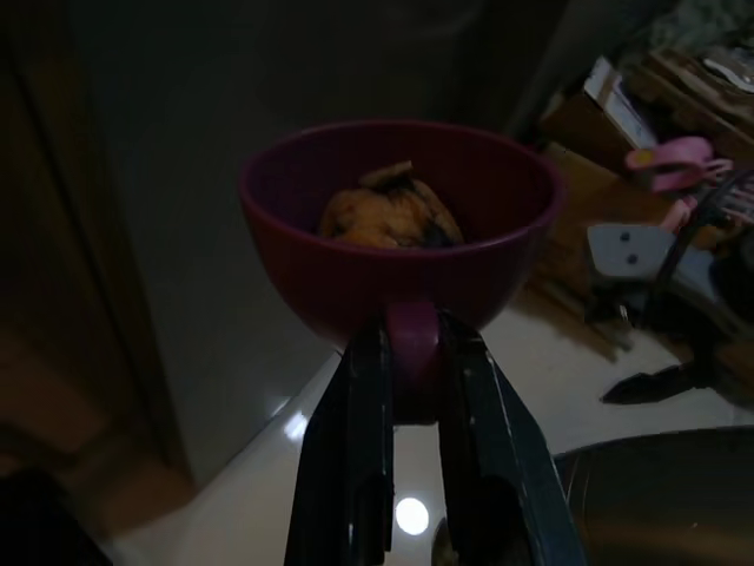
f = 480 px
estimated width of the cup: 0.08m
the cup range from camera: 0.14m
